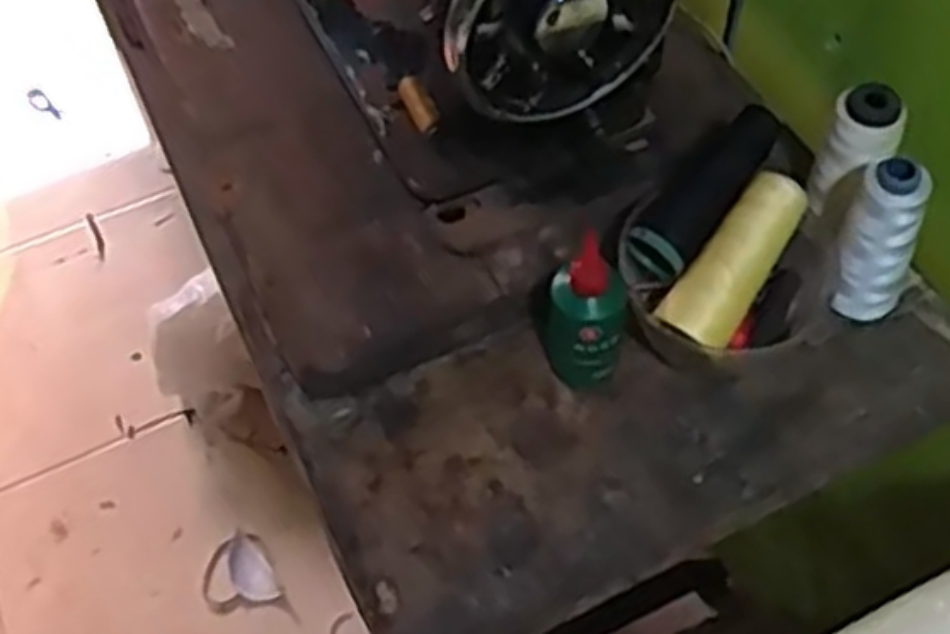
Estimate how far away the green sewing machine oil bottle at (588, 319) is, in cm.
64.0
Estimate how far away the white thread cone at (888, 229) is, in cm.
64.3
